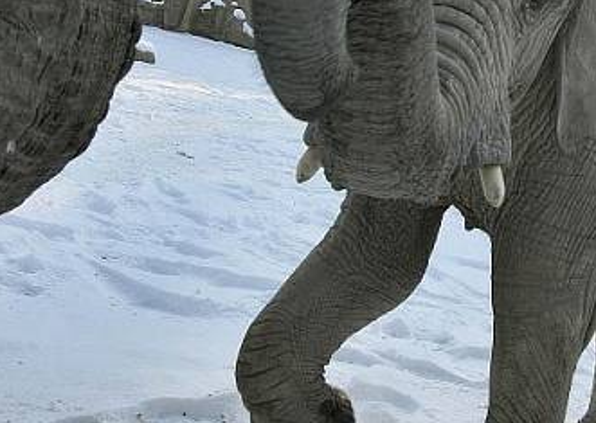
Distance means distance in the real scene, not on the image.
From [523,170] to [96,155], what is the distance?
430 centimetres

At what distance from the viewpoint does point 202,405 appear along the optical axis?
3.38 metres

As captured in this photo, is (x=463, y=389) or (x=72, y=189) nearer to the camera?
(x=463, y=389)

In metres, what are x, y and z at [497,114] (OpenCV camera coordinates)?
(0.40, -0.19, 2.13)

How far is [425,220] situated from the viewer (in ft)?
9.64

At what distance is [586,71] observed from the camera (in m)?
2.40

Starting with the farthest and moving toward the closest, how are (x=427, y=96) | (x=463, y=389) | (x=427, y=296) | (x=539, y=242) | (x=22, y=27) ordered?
(x=427, y=296), (x=463, y=389), (x=539, y=242), (x=427, y=96), (x=22, y=27)

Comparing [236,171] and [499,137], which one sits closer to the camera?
[499,137]

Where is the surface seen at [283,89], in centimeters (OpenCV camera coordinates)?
(-2, -19, 167)

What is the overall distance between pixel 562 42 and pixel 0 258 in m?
2.59

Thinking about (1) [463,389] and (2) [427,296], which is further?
(2) [427,296]

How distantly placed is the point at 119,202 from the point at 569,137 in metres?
3.49

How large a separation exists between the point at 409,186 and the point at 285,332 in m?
0.97

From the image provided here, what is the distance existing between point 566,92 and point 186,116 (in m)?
6.42

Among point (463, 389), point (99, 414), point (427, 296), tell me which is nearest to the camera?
point (99, 414)

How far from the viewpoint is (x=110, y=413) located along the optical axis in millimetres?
3192

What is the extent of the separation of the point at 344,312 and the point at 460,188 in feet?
1.68

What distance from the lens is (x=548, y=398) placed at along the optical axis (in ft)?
8.51

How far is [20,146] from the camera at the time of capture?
4.18 feet

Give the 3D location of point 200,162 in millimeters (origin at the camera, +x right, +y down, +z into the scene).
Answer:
(-605, -314, 6937)

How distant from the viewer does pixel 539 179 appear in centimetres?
252

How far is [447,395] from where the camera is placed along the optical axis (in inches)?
150

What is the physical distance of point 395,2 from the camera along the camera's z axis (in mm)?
1707
